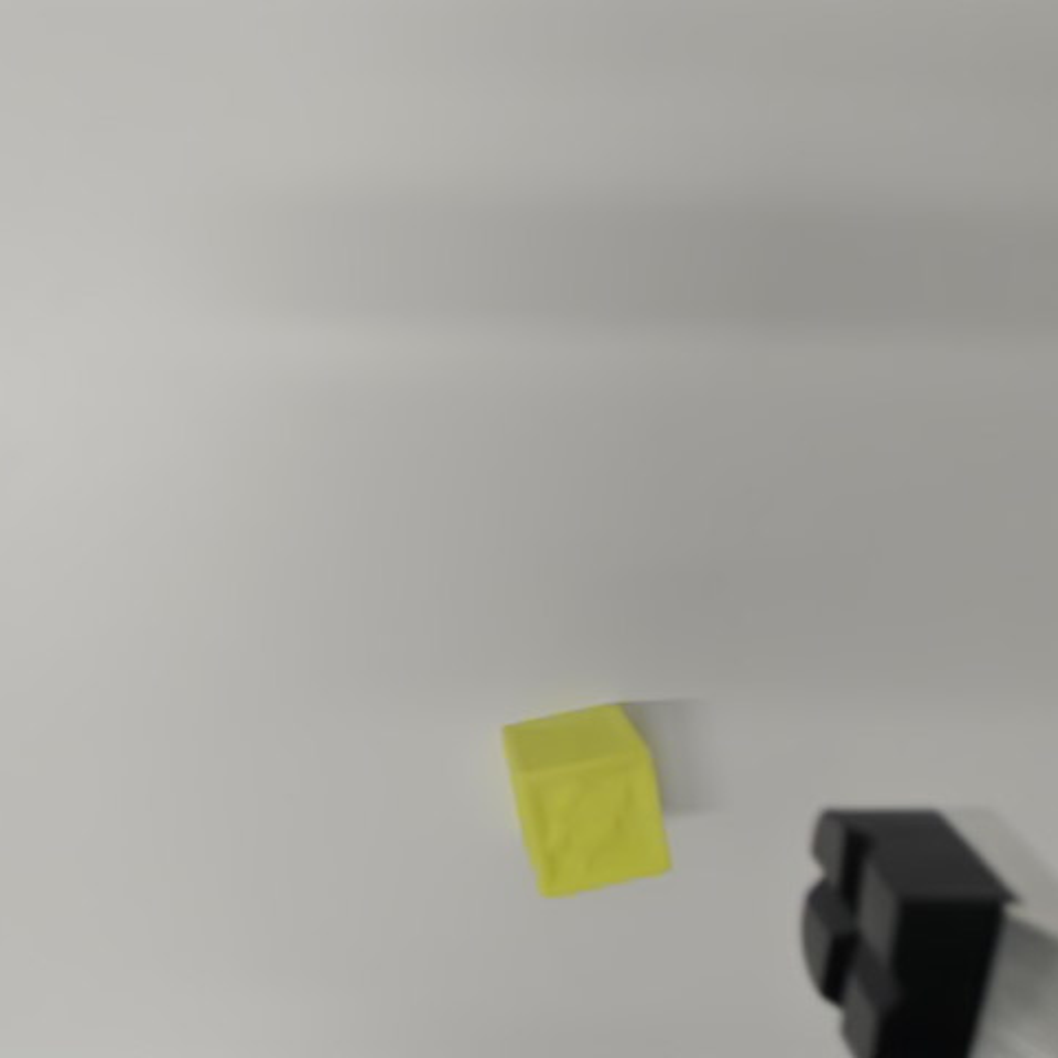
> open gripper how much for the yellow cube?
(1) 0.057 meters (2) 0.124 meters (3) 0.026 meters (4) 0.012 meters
(1)
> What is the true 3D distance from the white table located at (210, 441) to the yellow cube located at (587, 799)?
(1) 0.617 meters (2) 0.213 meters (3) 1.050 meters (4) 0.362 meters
(2)
